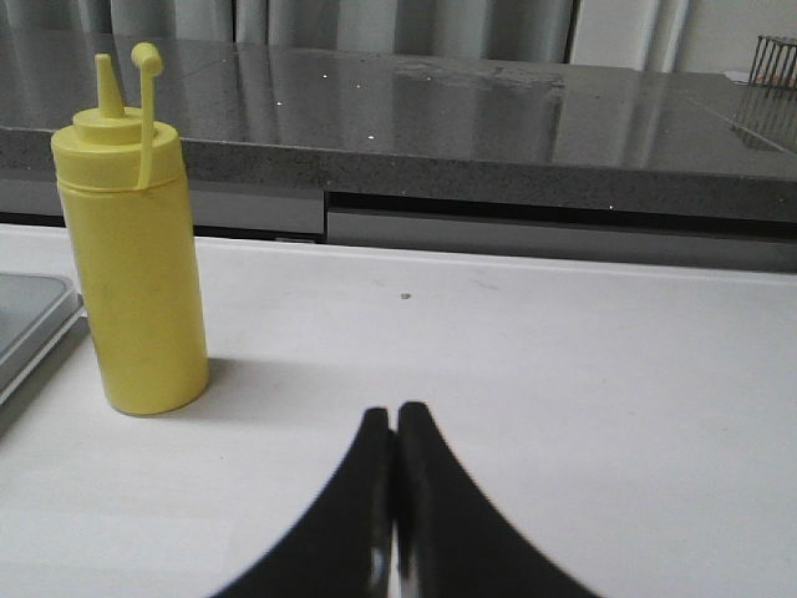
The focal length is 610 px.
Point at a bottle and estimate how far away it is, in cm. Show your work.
Pixel: (131, 262)
Endpoints: (101, 55), (161, 413)
Span in the image = √((161 − 101)² + (413 − 55)²) = 363 px
Real span ≈ 19.9 cm
Distance = focal length × real span / span in the image = 610 × 19.9 / 363 = 33.4 cm
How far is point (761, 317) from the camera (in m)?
0.513
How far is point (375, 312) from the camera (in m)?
0.491
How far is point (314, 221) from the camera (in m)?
0.598
